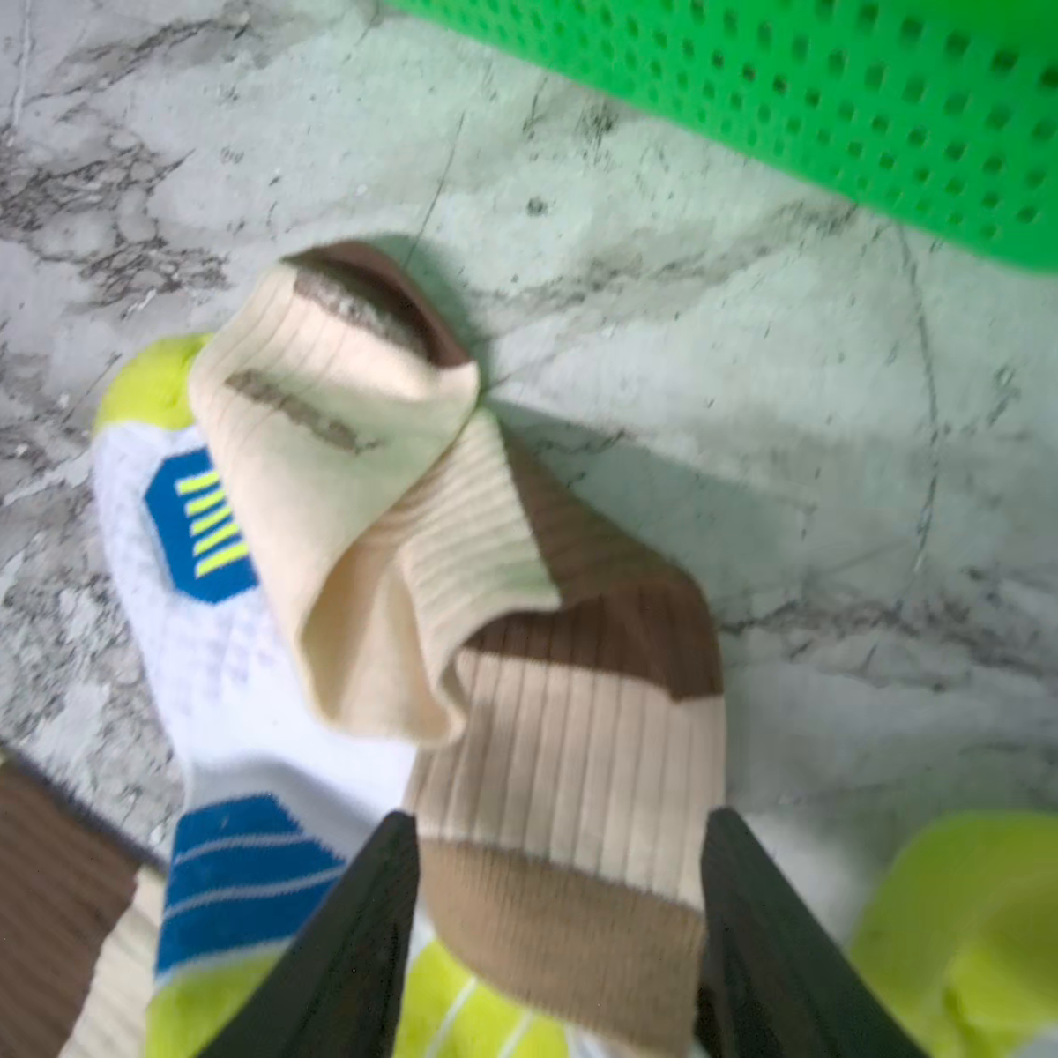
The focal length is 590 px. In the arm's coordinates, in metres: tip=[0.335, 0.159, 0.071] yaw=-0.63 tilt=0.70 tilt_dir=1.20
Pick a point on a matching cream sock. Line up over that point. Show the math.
Matching cream sock: at (378, 514)
Spot straight below the gripper: (599, 796)
Gap right in the image ≈ -0.052 m
Gap up in the image ≈ 0.060 m
Image right, in the arm's axes = (cos(yaw), sin(yaw)) = (cos(-0.63), sin(-0.63)) = (0.808, -0.589)
Image up, in the arm's axes = (-sin(yaw), cos(yaw)) = (0.589, 0.808)
Move = gap right × image right + gap up × image up = -0.052 × (0.808, -0.589) + 0.060 × (0.589, 0.808) = (-0.007, 0.079) m
Target = tip + move = (0.335, 0.159) + (-0.007, 0.079) = (0.328, 0.238) m
Distance to move = √((-0.007)² + 0.079²) = 0.079 m
Lined up to begin with (within 0.02 m)? 0.079 ≥ 0.02, so no
